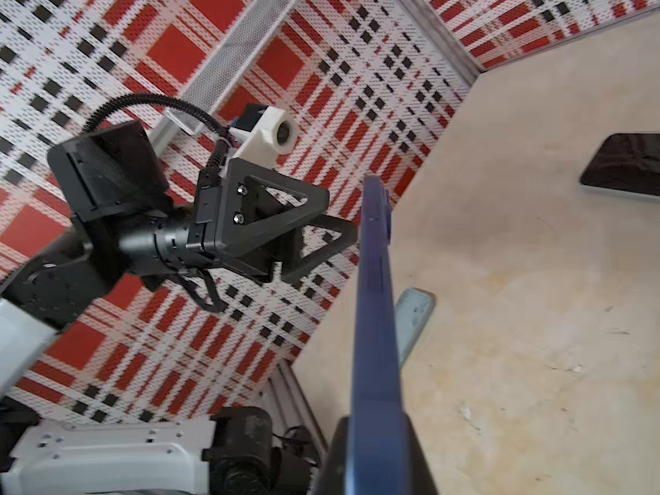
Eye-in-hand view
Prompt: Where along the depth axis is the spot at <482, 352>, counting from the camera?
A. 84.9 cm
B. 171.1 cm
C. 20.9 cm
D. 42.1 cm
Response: D

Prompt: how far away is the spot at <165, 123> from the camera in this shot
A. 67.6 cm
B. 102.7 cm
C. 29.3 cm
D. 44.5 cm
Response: A

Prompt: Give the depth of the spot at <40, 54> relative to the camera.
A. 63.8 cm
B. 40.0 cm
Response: A

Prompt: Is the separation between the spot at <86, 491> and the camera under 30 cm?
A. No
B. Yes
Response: A

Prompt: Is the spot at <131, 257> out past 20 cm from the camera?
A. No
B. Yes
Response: B

